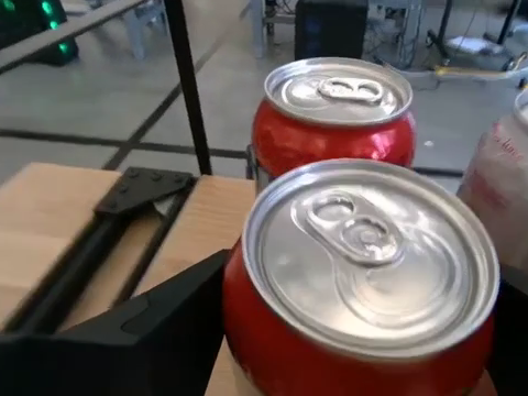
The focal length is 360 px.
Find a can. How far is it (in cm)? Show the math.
Location: (361, 285)
Edges: (224, 277), (498, 277)
Size in the image = 498 − 224 = 274 px
True size ≈ 6.0 cm
Depth = focal length × true size ÷ size in the image = 360 × 6.0 ÷ 274 = 7.9 cm
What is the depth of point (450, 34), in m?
3.094
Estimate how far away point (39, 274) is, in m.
0.252
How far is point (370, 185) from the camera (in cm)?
9.1
